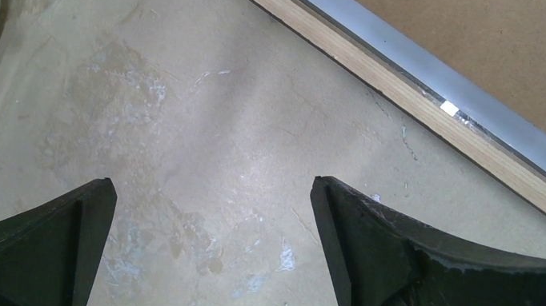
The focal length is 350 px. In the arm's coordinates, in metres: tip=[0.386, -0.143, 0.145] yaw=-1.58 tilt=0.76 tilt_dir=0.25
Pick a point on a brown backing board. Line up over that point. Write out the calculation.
Brown backing board: at (492, 159)
Where the gripper would land: (260, 142)
Offset right in the image ≈ 0.158 m
Offset up in the image ≈ -0.006 m
Image right, in the arm's axes = (cos(yaw), sin(yaw)) = (cos(-1.58), sin(-1.58)) = (-0.009, -1.000)
Image up, in the arm's axes = (-sin(yaw), cos(yaw)) = (1.000, -0.009)
Move = offset right · image right + offset up · image up = 0.158 · (-0.009, -1.000) + (-0.006) · (1.000, -0.009) = (-0.007, -0.158) m
Target = tip + move = (0.386, -0.143) + (-0.007, -0.158) = (0.379, -0.301) m
Length of the move = √((-0.007)² + (-0.158)²) = 0.158 m
Lined up to begin with (within 0.02 m)? 0.158 ≥ 0.02, so no
